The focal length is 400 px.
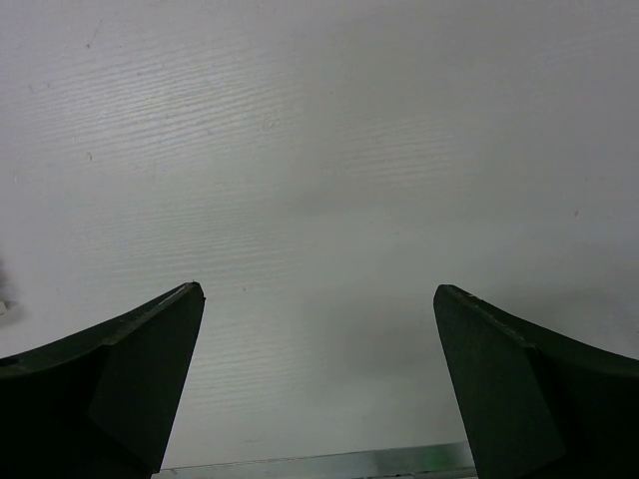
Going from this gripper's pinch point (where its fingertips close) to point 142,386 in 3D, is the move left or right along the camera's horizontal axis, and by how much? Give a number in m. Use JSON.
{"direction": "left", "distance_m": 0.045}

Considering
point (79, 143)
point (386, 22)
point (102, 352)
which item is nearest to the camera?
point (102, 352)

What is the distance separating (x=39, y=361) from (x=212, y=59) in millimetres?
210

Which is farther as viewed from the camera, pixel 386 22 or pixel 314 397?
pixel 314 397

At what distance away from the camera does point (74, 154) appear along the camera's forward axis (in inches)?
9.85

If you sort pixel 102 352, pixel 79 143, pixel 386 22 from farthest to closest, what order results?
pixel 79 143, pixel 386 22, pixel 102 352

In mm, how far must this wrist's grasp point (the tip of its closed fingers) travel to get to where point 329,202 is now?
104

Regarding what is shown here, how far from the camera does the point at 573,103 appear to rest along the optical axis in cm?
22.8

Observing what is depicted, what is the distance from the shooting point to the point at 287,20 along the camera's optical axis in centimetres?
23.2

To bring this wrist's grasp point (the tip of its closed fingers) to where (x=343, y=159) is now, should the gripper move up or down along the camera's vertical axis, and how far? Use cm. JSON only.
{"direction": "up", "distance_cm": 6.9}

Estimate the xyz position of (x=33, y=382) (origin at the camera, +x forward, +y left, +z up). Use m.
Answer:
(0.064, 0.046, -0.024)

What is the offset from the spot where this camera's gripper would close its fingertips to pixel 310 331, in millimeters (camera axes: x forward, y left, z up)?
(105, 4, -40)

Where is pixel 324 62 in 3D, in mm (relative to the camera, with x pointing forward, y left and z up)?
(234, -5, 105)

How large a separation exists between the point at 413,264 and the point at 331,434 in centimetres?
12.7

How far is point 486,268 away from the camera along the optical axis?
24.2 centimetres

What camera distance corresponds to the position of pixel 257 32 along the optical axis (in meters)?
0.23

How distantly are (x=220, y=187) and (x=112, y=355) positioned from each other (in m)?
0.17

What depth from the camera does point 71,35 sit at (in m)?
0.24

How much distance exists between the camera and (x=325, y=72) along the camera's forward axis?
23.4 cm

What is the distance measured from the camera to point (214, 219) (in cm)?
24.9

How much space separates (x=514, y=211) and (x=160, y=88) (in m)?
0.23

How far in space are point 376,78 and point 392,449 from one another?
0.782 ft

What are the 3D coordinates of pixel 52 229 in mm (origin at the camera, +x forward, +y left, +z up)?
(257, 174, 6)

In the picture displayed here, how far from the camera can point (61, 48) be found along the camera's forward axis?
243 mm

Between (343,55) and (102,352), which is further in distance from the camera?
(343,55)

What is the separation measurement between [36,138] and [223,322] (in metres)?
0.17
